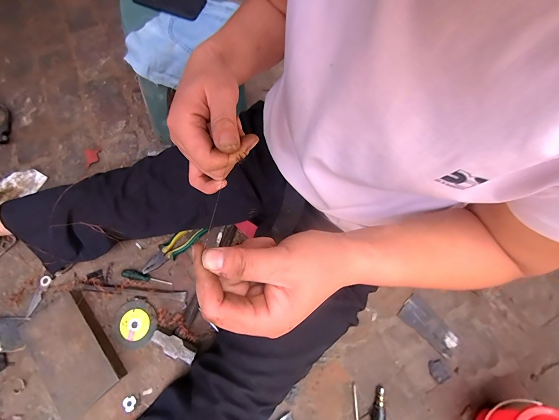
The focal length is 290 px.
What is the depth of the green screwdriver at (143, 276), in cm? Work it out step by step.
Edge pixels: (121, 275), (172, 282)
True span parallel to the image plane: about 12.7 cm
Apparent span = sqrt((172 - 121)^2 + (282 - 275)^2) = 51 px
Depth = focal length * true span / apparent span = 290 * 12.7 / 51 = 72.2 cm
